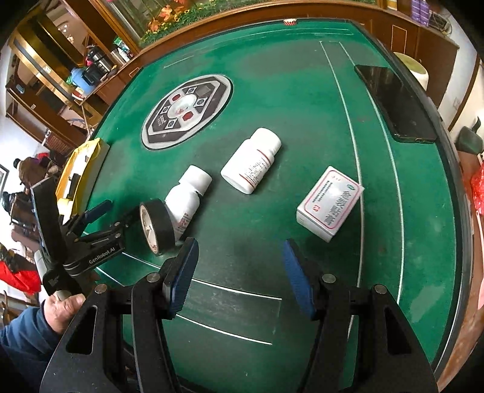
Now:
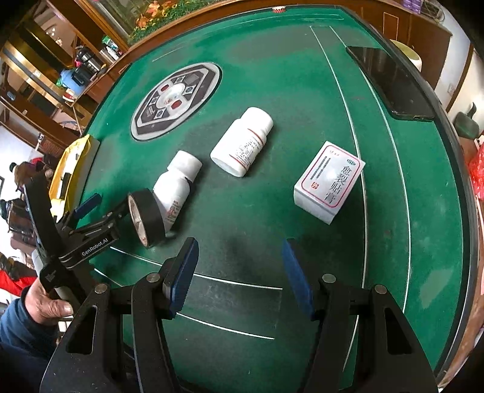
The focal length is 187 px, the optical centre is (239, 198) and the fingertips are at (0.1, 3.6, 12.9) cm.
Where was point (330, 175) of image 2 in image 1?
[331, 199]
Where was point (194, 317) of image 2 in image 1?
[197, 321]
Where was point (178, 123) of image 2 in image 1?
[189, 135]
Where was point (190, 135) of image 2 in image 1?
[201, 148]
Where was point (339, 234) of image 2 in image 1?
[336, 252]
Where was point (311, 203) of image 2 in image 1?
[311, 223]
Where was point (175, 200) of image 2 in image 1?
[186, 213]
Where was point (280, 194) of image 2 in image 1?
[285, 212]
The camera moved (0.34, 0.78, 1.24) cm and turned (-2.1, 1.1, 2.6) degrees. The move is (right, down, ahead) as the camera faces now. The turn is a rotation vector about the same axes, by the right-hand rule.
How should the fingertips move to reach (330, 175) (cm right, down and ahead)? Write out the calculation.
Match in image 1: (331, 199)
Lens distortion: too large to triangulate
Depth: about 11.0 cm
Right of the camera: about 5.9 cm
Down from the camera: about -1.5 cm
Offset = (right, down, depth) - fingertips = (5.9, -1.5, 11.0) - (0.1, 3.6, 12.9) = (5.8, -5.1, -1.9) cm
Would the fingertips close on that exact spot? no
